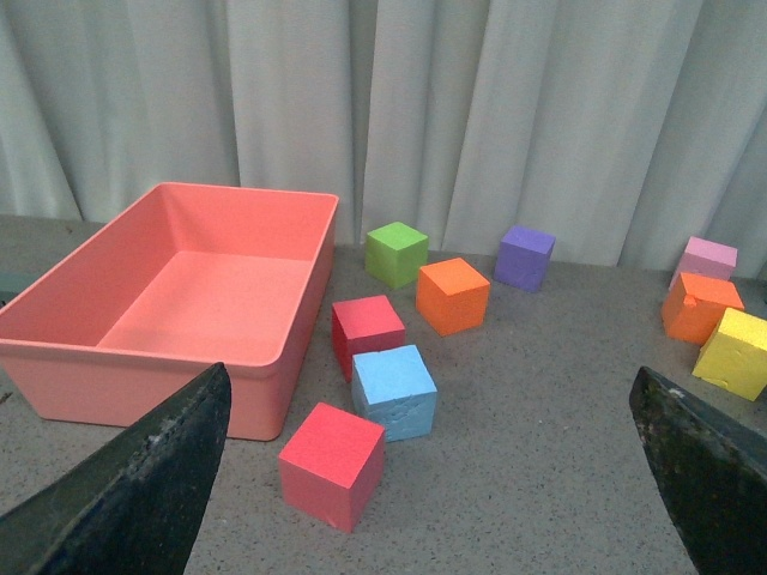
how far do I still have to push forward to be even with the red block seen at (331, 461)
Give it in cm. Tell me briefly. I'd say 15.4 cm.
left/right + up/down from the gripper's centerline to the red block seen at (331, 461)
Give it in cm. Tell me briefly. Slide 4.7 cm to the left and 20.4 cm down.
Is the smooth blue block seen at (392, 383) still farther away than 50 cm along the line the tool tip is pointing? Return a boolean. False
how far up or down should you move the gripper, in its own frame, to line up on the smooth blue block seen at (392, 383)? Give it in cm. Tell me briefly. 20.4 cm down.
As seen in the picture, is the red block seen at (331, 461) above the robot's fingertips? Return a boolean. False.
